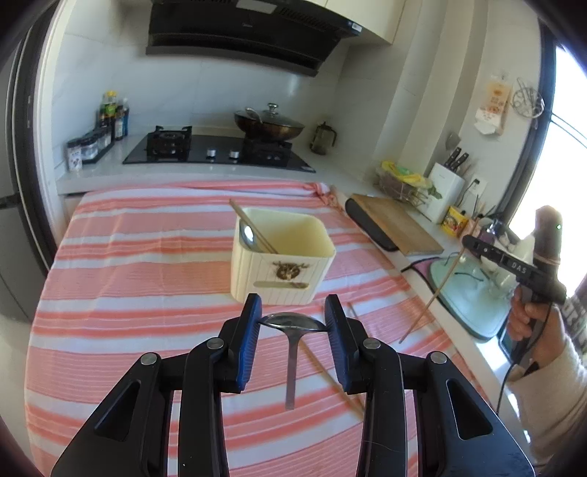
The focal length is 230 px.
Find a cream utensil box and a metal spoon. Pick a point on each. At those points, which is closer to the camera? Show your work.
Cream utensil box: at (288, 277), depth ≈ 35.8 cm
Metal spoon: at (294, 325), depth ≈ 11.8 cm
Compare the depths: 11.8 < 35.8
Closer to the camera: metal spoon
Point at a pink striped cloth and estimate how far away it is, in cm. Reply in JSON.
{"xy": [139, 279], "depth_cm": 34.8}
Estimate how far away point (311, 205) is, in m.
0.761
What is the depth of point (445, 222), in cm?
85.0
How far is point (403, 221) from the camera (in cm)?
69.7
